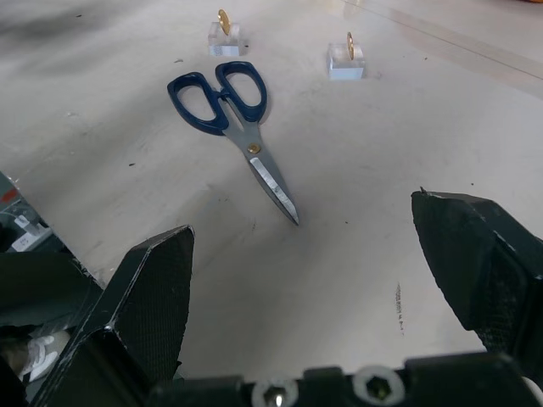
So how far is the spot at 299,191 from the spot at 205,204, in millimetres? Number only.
65

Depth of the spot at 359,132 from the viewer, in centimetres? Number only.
27.1

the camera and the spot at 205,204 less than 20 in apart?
Yes.

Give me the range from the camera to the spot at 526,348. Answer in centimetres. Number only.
6.1

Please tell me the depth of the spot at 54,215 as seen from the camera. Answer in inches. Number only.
8.4

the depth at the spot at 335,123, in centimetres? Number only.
27.5

